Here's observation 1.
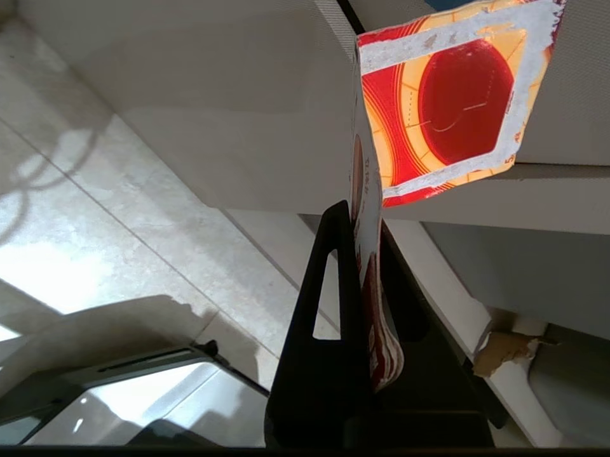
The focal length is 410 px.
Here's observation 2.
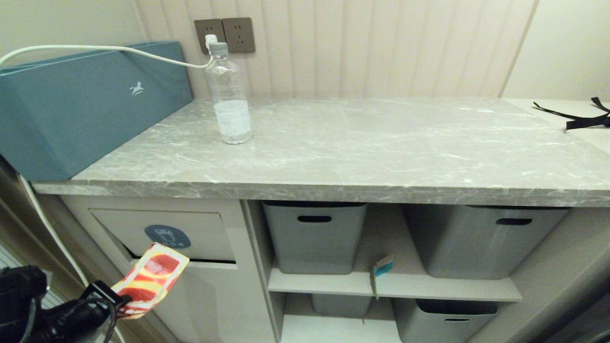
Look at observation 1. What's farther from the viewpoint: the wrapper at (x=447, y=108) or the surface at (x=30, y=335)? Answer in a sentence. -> Comparing how far the wrapper at (x=447, y=108) and the surface at (x=30, y=335) are from the camera, the farther is the surface at (x=30, y=335).
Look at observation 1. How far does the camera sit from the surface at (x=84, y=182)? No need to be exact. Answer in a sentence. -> From where the picture was taken, the surface at (x=84, y=182) is about 69 cm away.
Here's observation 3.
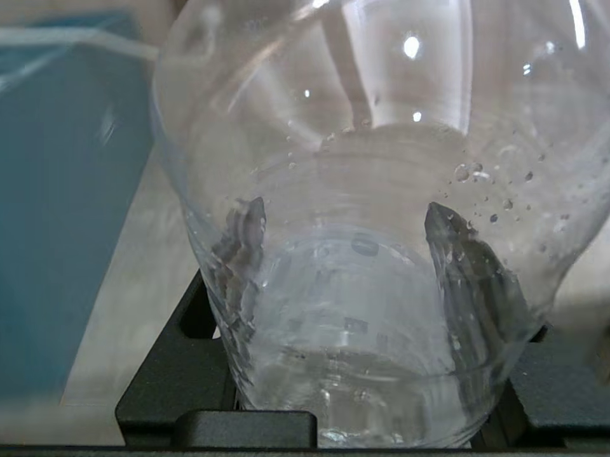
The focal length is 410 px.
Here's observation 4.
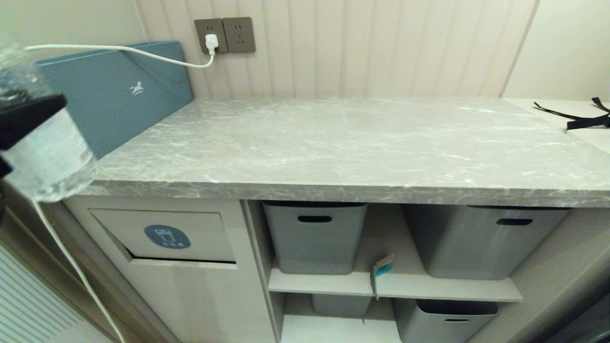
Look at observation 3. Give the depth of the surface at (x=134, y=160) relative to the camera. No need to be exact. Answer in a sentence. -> The camera is separated from the surface at (x=134, y=160) by 54 cm.
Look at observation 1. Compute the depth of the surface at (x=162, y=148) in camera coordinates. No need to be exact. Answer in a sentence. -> Measured from the camera, the surface at (x=162, y=148) is 66 cm away.
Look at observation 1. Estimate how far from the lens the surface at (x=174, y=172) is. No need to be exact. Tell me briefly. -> The surface at (x=174, y=172) sits 75 cm from the camera.
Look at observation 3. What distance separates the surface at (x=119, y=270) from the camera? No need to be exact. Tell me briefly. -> The scene depth at the surface at (x=119, y=270) is 39 cm.
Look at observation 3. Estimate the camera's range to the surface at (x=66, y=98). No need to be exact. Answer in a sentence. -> The z-distance from the camera to the surface at (x=66, y=98) is 34 cm.
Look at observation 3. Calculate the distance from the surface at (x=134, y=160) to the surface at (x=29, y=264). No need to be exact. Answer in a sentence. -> Taking depth into account, the surface at (x=134, y=160) and the surface at (x=29, y=264) are 30 cm apart.
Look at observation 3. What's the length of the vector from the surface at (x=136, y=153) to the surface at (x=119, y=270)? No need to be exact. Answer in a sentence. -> The surface at (x=136, y=153) and the surface at (x=119, y=270) sit about 21 cm from each other.
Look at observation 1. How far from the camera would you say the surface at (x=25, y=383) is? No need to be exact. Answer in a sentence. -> The camera sees the surface at (x=25, y=383) at a depth of 61 cm.
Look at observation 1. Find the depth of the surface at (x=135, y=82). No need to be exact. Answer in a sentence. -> Measured from the camera, the surface at (x=135, y=82) is 51 cm away.
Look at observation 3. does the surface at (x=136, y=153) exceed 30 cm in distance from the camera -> Yep.
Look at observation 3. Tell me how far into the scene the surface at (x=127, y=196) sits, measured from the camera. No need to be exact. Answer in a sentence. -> The surface at (x=127, y=196) lies at roughly 49 cm from the camera.
